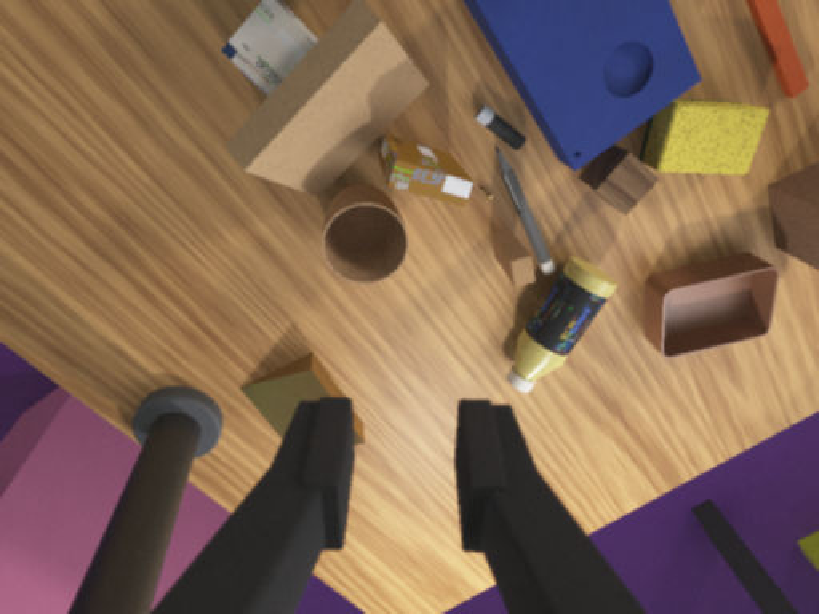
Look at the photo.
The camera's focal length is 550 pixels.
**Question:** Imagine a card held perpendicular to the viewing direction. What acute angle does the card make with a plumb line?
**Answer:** Approximately 61°

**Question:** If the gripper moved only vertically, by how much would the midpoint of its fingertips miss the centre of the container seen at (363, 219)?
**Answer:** Approximately 9.7 cm

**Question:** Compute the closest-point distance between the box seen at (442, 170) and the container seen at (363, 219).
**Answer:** Approximately 2.2 cm

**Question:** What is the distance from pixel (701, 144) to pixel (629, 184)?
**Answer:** Approximately 7.1 cm

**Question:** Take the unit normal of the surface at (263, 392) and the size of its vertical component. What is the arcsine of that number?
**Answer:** Approximately 70°

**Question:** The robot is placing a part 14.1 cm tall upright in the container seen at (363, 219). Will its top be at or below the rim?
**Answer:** Nope

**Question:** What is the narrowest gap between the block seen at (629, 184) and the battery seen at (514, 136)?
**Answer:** Approximately 7.0 cm

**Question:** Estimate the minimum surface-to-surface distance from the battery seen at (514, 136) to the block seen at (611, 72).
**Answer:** Approximately 1.5 cm

